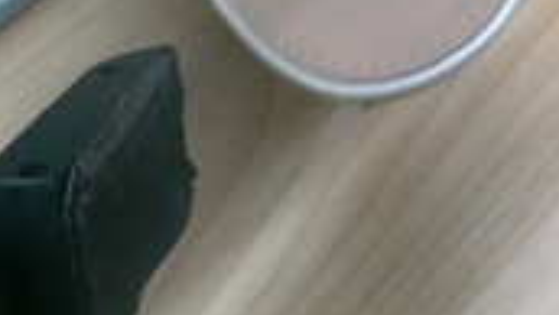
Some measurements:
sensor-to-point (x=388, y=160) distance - 6.8 in
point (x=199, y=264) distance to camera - 6.8 in
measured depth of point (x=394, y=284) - 6.5 in
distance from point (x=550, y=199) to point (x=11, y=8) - 5.7 in
